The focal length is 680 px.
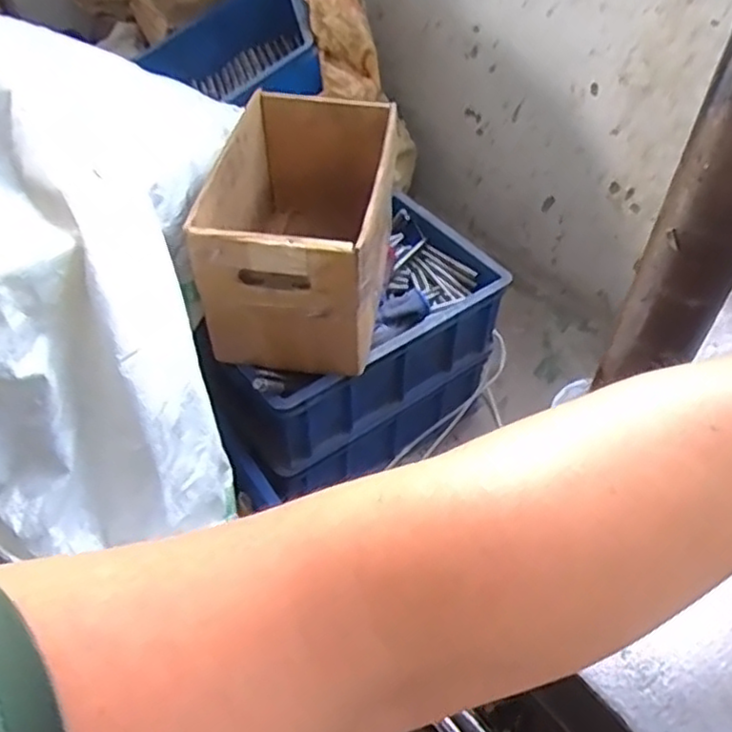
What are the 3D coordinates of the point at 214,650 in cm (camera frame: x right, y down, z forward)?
(-4.1, 7.8, 19.2)

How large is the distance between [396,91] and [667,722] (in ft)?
4.527

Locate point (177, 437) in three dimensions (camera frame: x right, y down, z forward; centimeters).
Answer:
(-18.4, 7.0, 69.1)

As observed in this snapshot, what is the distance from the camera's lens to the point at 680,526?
8.49 inches

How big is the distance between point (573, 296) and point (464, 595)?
123.1 cm

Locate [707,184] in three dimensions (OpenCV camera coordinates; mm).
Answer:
(205, -109, 394)

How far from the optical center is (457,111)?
136.1cm

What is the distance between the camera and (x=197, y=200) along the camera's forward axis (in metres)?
0.766

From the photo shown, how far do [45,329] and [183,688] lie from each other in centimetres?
53.0

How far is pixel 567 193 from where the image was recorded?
1247 mm

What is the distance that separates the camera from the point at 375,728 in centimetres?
21.8

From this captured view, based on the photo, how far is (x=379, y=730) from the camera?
22.1cm

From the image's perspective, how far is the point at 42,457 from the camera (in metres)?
0.661

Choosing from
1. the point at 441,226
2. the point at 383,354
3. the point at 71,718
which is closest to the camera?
the point at 71,718

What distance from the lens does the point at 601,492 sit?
0.693ft

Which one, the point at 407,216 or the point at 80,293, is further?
the point at 407,216

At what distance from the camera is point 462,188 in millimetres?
1461

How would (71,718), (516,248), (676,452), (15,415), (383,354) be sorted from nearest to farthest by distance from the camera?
(71,718)
(676,452)
(15,415)
(383,354)
(516,248)

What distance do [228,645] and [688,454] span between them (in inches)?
6.23

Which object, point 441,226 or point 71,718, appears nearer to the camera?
point 71,718

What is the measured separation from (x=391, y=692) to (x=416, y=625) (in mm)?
27

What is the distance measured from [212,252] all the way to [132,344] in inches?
5.30

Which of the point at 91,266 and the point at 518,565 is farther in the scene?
the point at 91,266
